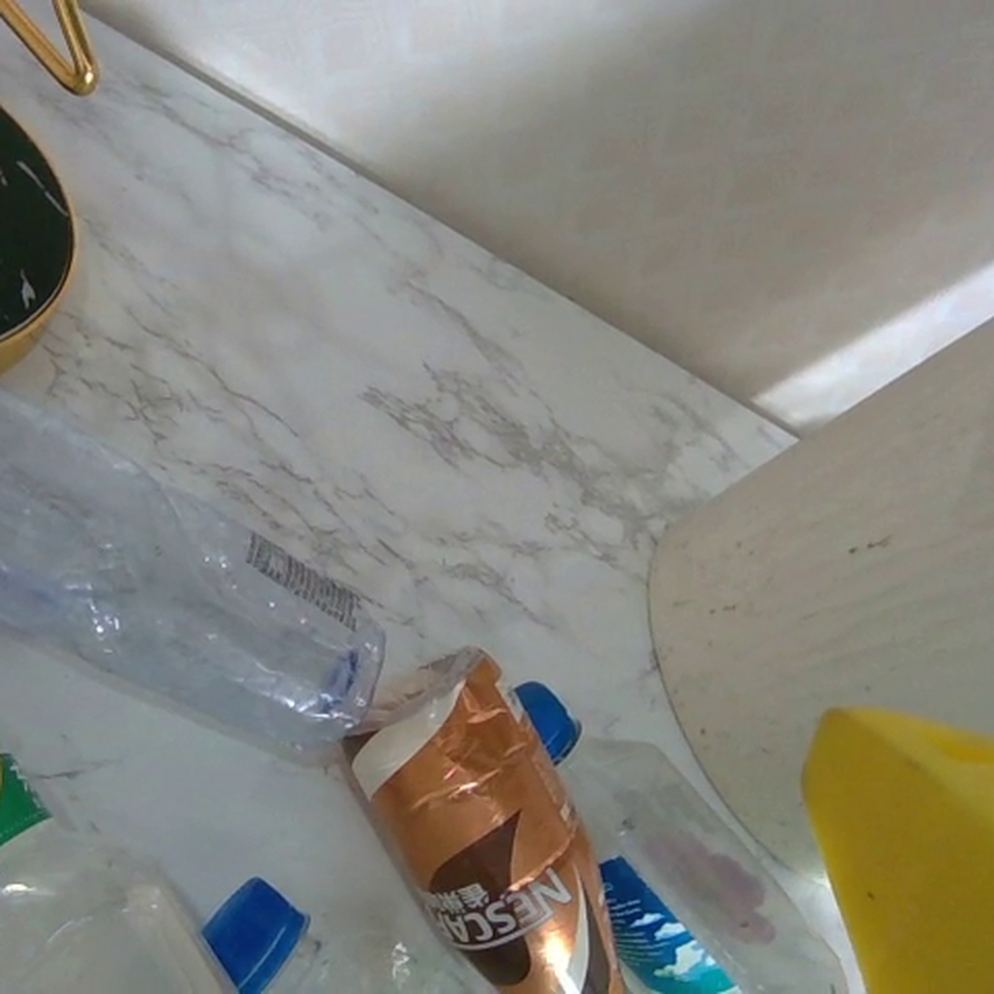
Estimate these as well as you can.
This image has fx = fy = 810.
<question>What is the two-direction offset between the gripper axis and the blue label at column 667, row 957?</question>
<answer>93mm to the right, 205mm down</answer>
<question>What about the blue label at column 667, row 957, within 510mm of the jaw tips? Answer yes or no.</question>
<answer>yes</answer>
